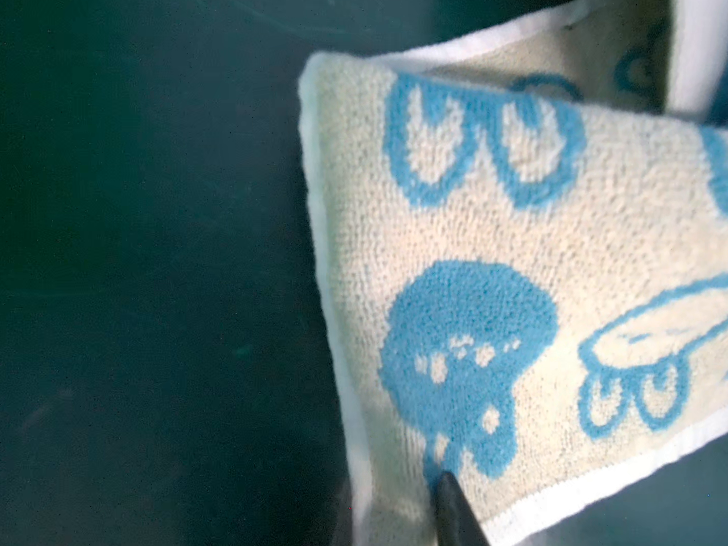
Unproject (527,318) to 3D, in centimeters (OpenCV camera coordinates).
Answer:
(4.3, 1.1, 8.6)

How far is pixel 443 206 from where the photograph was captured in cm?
7.9

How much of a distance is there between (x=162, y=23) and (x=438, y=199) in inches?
3.19

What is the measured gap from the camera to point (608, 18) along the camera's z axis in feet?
0.374

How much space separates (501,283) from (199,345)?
77 mm

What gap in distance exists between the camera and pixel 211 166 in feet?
0.304

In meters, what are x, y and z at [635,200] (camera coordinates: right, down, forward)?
(0.064, -0.016, 0.075)

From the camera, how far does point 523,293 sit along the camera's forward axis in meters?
0.084

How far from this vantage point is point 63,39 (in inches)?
3.46

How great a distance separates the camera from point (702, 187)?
2.91 inches

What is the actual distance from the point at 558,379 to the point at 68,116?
0.460 feet

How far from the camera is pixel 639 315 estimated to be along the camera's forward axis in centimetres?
9.0

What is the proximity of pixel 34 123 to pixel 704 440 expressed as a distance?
0.223 m

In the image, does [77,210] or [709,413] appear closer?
[77,210]

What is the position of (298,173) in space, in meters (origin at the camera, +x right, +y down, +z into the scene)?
(-0.018, -0.025, 0.097)

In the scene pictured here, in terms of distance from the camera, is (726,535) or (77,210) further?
(726,535)

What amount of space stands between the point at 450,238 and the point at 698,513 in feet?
0.476

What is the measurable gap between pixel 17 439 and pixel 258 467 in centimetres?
5.1

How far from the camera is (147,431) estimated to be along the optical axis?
86 millimetres

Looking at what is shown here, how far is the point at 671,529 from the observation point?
0.375 feet
